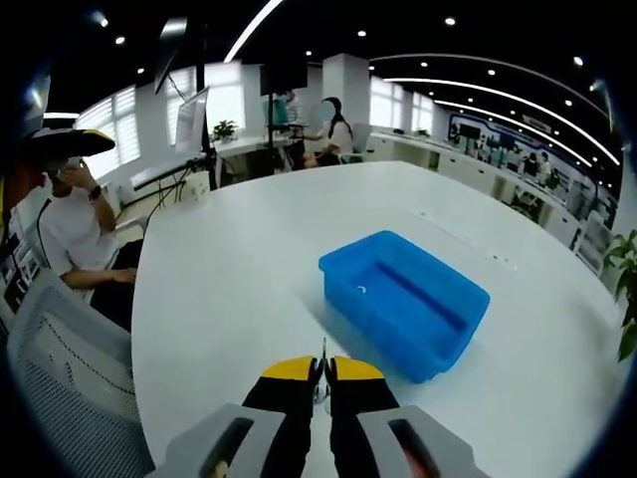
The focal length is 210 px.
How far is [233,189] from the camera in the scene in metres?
0.578

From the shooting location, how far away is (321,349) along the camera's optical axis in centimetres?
19.2

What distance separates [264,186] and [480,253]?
581mm

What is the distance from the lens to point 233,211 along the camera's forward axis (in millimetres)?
446

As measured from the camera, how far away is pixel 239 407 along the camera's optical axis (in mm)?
53

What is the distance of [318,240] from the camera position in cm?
34.6

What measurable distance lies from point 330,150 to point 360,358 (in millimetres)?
2083

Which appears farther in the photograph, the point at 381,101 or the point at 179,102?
the point at 381,101

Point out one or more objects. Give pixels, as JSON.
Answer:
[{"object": "tweezers", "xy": [323, 349]}]

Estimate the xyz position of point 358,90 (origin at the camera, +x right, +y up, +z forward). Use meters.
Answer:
(0.738, 3.192, 3.083)

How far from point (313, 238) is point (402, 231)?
17.2cm

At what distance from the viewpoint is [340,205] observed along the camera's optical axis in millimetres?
468

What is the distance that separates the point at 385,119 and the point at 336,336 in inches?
240.11

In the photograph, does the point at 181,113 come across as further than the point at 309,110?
No

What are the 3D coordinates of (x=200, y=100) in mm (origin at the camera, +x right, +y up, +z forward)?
(-390, 506, 458)

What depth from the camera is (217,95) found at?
2.799 meters

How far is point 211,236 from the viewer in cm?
35.8
